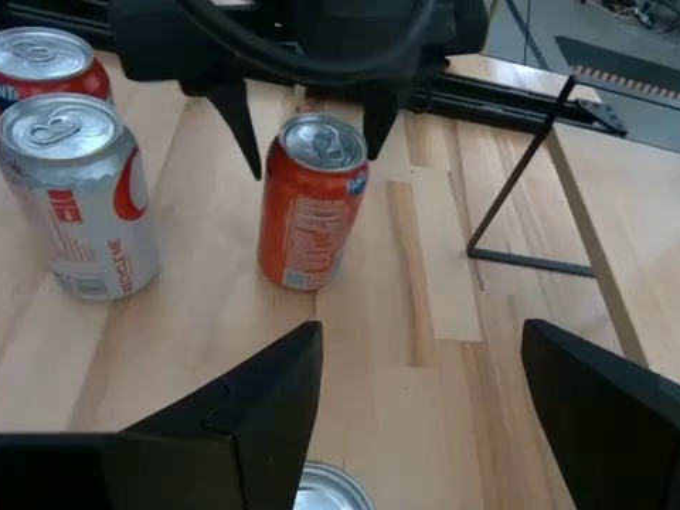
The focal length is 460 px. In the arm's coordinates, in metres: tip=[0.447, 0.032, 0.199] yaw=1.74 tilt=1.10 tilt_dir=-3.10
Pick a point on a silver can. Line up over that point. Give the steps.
Silver can: pixel (329, 490)
Going straight down, the gripper lands: below the image
Gap right in the image ≈ -0.009 m
Gap up in the image ≈ -0.012 m (measured in the arm's xy plane; from this camera angle, the point appears above the landing spot)
Image right, in the arm's axes = (cos(yaw), sin(yaw)) = (cos(1.74), sin(1.74)) = (-0.168, 0.986)
Image up, in the arm's axes = (-sin(yaw), cos(yaw)) = (-0.986, -0.168)
Move = gap right * image right + gap up * image up = -0.009 * (-0.168, 0.986) + (-0.012) * (-0.986, -0.168) = (0.013, -0.007) m
Target = tip + move = (0.447, 0.032) + (0.013, -0.007) = (0.460, 0.025) m
Distance to move = sqrt(0.013^2 + (-0.007)^2) = 0.015 m
Lined up to begin with (within 0.02 m)? 0.015 < 0.02, so yes
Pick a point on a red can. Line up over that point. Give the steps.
Red can: pixel (37, 61)
Going straight down, the gripper lands: below the image
Gap right in the image ≈ -0.195 m
Gap up in the image ≈ 0.196 m
Image right, in the arm's axes = (cos(yaw), sin(yaw)) = (cos(1.74), sin(1.74)) = (-0.168, 0.986)
Image up, in the arm's axes = (-sin(yaw), cos(yaw)) = (-0.986, -0.168)
Move = gap right * image right + gap up * image up = -0.195 * (-0.168, 0.986) + 0.196 * (-0.986, -0.168) = (-0.160, -0.225) m
Target = tip + move = (0.447, 0.032) + (-0.160, -0.225) = (0.287, -0.193) m
Distance to move = sqrt((-0.160)^2 + (-0.225)^2) = 0.276 m
Lined up to begin with (within 0.02 m)? 0.276 >= 0.02, so no
